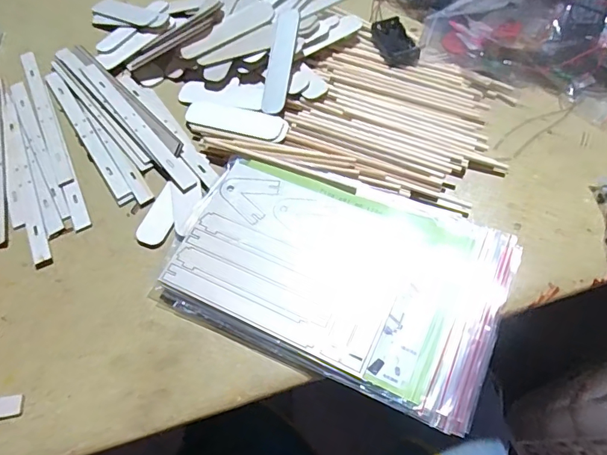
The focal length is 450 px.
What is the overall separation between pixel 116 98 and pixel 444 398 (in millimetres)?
417

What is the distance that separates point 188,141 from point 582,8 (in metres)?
0.396

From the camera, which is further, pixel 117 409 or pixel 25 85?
pixel 25 85

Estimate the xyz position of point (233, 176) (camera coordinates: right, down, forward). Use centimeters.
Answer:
(-6.4, -4.6, 41.3)

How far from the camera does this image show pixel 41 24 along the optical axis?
53.1 cm

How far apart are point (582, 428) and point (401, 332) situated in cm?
33.7

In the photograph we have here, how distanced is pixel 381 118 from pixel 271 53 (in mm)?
128

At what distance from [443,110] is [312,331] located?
250 mm

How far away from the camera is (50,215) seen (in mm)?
417

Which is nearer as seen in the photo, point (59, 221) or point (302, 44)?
point (59, 221)

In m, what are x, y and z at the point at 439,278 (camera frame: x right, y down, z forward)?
(0.108, 0.041, 0.361)

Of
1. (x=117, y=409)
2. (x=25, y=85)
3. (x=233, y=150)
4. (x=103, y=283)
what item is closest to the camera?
(x=117, y=409)

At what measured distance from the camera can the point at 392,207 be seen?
39.4cm

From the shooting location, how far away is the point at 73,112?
475 millimetres

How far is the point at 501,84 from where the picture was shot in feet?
1.500

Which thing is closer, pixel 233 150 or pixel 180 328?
pixel 180 328

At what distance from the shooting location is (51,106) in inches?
18.88

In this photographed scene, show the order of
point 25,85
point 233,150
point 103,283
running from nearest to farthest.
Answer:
point 103,283 → point 233,150 → point 25,85

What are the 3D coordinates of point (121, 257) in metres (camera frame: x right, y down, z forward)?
(-0.161, 0.027, 0.399)

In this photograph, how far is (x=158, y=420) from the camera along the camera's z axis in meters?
0.338

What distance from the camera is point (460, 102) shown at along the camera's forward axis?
441 millimetres

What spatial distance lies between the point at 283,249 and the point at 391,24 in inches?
11.05

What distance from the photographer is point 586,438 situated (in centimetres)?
51.0
